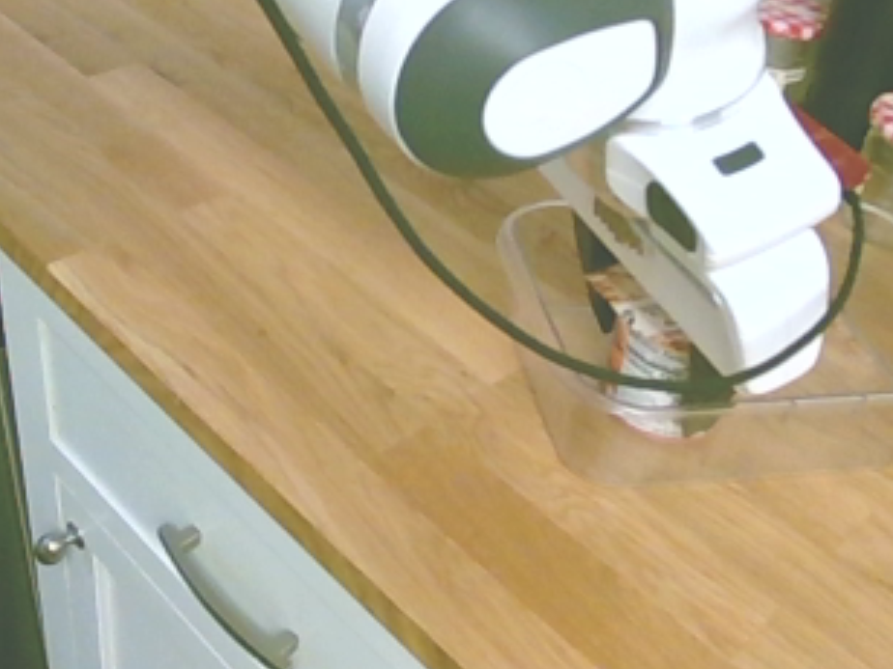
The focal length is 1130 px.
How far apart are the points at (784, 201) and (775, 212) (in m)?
0.006
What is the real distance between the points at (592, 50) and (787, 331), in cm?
16.5
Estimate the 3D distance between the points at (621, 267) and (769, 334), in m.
0.163
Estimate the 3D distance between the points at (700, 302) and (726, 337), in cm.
2.0
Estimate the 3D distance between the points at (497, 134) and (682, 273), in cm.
15.7
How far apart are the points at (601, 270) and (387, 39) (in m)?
0.274
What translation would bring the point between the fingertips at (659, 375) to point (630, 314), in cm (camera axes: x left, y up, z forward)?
1.2, 3.3, 2.0
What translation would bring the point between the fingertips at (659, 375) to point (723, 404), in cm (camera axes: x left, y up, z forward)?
-1.8, -0.9, -5.6
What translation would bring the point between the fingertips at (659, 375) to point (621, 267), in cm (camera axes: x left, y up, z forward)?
2.3, 6.0, -1.0
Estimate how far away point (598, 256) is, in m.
0.615
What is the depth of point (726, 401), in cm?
57.8
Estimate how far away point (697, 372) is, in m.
0.554
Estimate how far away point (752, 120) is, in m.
0.464
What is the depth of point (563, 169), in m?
0.591
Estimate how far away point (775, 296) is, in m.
0.459
